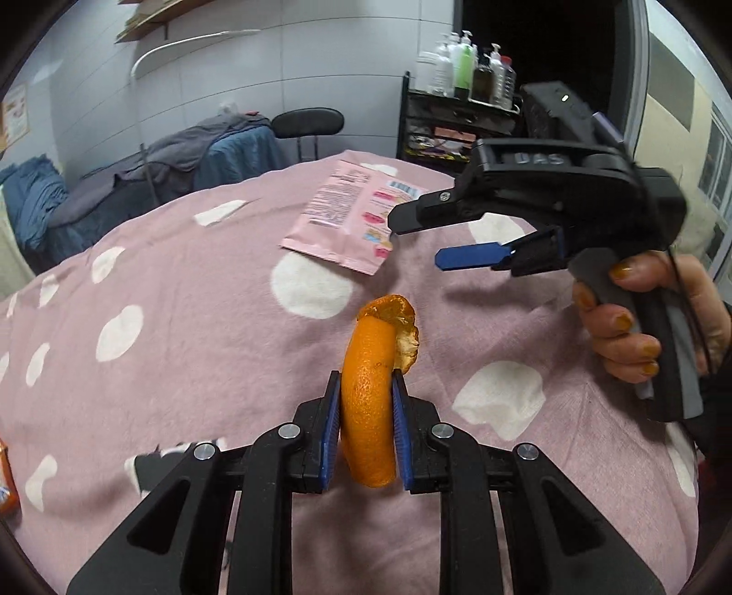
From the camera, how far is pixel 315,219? 243 millimetres
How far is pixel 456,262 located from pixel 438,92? 704 millimetres
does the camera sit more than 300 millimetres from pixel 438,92 Yes
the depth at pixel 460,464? 62 millimetres
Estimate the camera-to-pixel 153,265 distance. 243 millimetres
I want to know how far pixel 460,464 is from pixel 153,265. 330 millimetres
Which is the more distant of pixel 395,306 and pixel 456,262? Pixel 456,262
